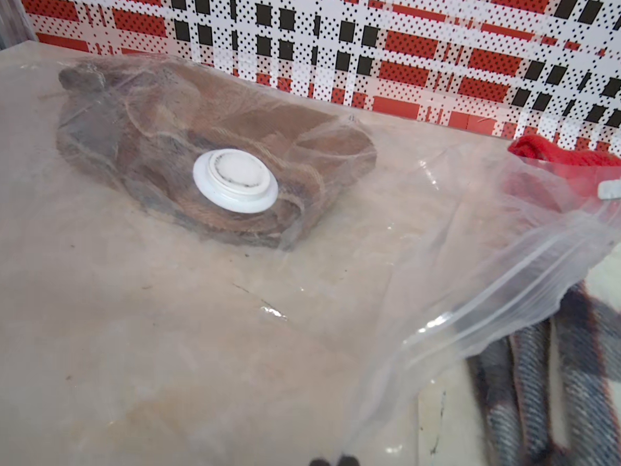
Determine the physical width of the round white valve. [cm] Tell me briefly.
Approximately 5.9 centimetres.

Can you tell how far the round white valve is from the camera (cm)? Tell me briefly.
24.4 centimetres from the camera.

